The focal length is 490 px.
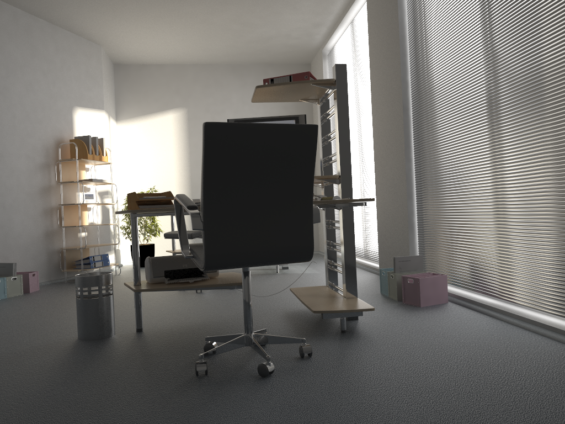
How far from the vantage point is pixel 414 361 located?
2.15 m

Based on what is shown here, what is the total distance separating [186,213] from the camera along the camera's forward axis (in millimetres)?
2855

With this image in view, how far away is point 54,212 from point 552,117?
16.7ft

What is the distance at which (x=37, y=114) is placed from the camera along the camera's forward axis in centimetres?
543

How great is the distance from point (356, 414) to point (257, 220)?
84 centimetres

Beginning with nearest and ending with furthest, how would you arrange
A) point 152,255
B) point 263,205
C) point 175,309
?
1. point 263,205
2. point 175,309
3. point 152,255

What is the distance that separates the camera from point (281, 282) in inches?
186

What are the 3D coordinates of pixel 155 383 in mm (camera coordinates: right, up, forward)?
(-524, -708, 2015)

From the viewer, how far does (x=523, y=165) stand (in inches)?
106

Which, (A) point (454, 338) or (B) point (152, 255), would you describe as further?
(B) point (152, 255)

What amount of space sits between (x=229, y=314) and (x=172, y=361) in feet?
3.32

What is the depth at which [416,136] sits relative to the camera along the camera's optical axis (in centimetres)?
406

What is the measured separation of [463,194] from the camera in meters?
3.36

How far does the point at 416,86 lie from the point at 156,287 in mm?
2634

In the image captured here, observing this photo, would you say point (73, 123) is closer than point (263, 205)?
No

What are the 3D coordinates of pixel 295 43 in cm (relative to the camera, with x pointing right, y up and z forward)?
(18, 233, 675)

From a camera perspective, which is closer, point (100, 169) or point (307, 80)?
point (307, 80)

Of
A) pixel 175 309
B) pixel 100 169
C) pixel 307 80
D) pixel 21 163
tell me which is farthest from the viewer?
pixel 100 169

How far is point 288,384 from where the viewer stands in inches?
76.2

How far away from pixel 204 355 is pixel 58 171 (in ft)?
14.3

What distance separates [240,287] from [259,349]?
778 mm

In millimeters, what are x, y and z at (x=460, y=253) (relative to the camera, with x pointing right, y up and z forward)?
(1248, -288, 3431)

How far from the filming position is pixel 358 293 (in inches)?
154
